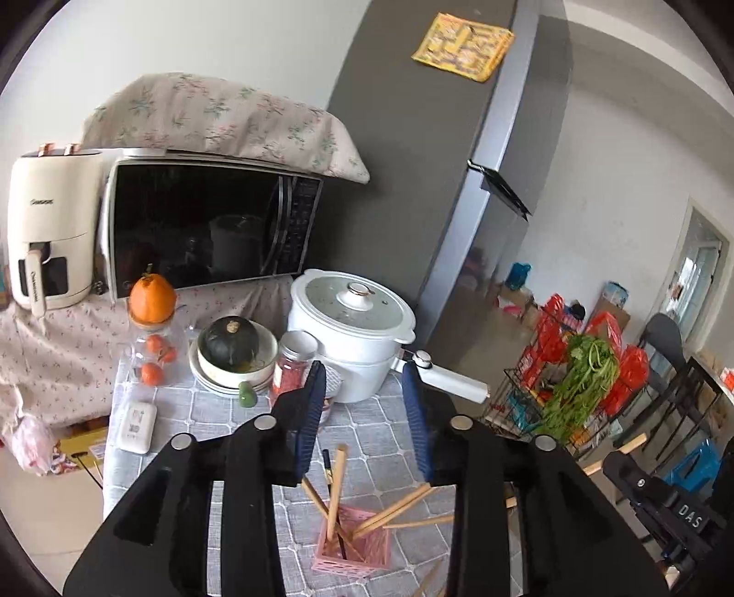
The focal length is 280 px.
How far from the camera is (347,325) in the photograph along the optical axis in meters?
0.443

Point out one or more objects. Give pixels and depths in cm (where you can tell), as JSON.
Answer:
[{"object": "microwave", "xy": [202, 225], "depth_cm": 44.9}, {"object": "squash", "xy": [230, 339], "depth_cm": 43.6}, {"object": "basket", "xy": [351, 547]}, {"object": "rack", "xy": [514, 376], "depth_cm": 62.0}, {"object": "pot", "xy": [351, 331], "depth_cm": 43.7}, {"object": "fridge", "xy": [427, 161], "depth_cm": 62.2}]

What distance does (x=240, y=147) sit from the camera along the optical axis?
1.345ft

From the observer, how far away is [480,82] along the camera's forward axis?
48.5 centimetres

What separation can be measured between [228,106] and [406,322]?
1.631ft

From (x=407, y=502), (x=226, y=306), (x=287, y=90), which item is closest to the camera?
(x=407, y=502)

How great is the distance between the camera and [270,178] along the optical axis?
19.85 inches

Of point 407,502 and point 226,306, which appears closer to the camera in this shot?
point 407,502

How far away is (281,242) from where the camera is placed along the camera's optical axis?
0.611 m

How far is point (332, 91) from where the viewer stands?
0.766 metres

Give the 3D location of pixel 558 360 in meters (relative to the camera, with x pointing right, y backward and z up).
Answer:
(0.424, -0.512, -0.134)

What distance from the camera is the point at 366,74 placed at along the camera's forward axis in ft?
2.204

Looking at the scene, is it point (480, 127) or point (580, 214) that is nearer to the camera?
point (480, 127)

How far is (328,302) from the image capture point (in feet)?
1.636

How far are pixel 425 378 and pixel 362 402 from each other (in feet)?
0.445

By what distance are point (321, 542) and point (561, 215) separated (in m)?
2.933

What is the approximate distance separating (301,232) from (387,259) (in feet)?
0.787

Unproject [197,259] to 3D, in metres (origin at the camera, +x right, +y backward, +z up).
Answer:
(-0.329, -0.478, 0.079)
